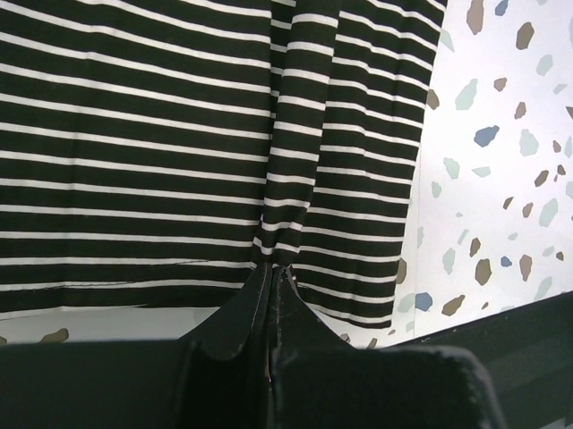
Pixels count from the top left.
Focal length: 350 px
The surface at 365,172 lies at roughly 16.9 centimeters from the camera.
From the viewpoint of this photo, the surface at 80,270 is 14.1 centimeters away.
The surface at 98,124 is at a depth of 13.4 centimeters.
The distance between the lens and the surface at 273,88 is 15.5 centimeters.
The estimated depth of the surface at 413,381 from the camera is 3.1 centimeters.
